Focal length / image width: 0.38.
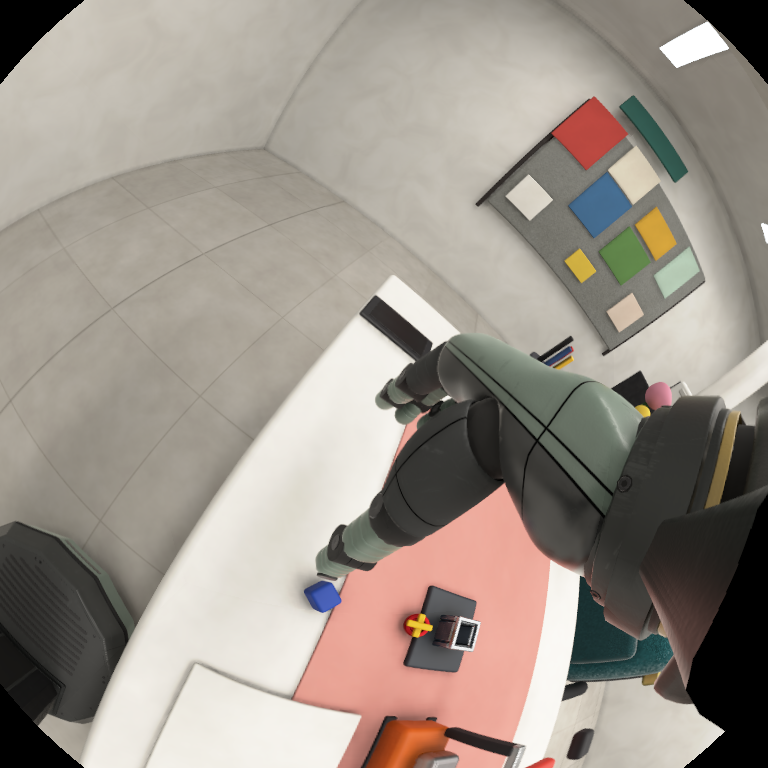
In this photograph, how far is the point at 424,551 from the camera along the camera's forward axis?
331 millimetres

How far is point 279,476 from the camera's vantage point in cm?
28.6

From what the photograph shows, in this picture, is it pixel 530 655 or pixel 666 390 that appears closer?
pixel 530 655

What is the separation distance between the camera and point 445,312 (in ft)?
8.005

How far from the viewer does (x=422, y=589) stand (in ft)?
0.983

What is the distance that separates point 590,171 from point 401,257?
1.923m

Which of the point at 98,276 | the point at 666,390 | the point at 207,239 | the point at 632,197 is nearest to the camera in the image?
the point at 666,390

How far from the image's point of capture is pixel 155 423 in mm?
807

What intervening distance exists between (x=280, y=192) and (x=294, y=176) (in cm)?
51.9

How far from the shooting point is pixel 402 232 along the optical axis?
2598 mm

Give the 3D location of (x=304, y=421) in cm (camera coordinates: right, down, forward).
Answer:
(-9.4, 4.4, 33.7)

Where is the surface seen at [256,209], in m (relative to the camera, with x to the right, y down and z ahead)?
(-0.906, -1.240, 1.694)

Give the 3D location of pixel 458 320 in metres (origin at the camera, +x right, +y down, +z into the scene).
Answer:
(0.663, -0.565, 2.514)

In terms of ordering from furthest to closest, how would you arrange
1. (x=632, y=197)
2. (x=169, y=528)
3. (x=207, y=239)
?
(x=632, y=197) → (x=207, y=239) → (x=169, y=528)

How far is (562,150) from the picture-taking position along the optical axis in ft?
5.005

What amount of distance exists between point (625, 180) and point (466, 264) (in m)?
1.781

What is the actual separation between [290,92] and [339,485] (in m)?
3.449

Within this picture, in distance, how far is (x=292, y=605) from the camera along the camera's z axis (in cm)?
22.0

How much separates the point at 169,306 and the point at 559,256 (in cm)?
287.3

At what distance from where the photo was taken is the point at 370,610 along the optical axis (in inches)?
9.98

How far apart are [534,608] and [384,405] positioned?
1.648 ft

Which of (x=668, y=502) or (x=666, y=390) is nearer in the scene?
(x=668, y=502)

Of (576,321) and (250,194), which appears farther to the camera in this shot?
(576,321)
